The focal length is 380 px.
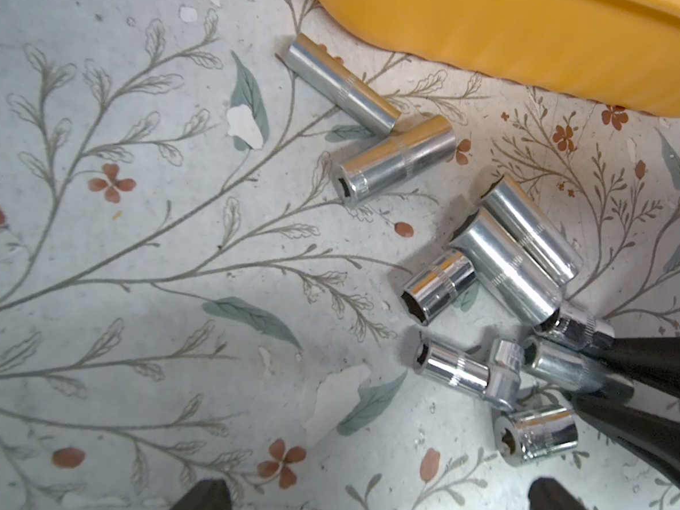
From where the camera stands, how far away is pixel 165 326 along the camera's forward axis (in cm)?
13.1

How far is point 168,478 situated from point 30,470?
0.120ft

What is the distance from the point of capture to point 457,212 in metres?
0.153

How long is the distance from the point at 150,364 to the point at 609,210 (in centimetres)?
19.6

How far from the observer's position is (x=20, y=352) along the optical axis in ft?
0.407

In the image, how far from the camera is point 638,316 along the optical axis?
160mm

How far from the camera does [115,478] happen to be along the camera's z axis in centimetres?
12.0

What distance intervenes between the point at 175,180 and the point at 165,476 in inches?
3.51

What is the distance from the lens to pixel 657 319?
16.1 centimetres

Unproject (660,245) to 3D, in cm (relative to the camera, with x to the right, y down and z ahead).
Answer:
(15.5, -0.4, 16.8)

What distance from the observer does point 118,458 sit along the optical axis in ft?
0.399

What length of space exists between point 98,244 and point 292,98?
0.080 meters

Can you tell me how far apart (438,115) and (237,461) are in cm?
14.3

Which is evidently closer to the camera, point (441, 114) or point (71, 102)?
point (71, 102)

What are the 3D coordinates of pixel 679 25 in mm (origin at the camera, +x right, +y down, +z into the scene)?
(109, -69, 115)

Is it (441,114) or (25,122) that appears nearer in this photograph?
(25,122)

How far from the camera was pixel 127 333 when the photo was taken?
0.423 ft

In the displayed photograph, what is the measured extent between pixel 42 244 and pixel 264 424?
8.6 centimetres

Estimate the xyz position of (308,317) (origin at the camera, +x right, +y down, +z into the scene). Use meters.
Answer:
(-0.010, 0.021, 0.138)

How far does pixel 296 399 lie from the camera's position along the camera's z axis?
0.132m

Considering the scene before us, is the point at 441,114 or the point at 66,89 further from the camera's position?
the point at 441,114
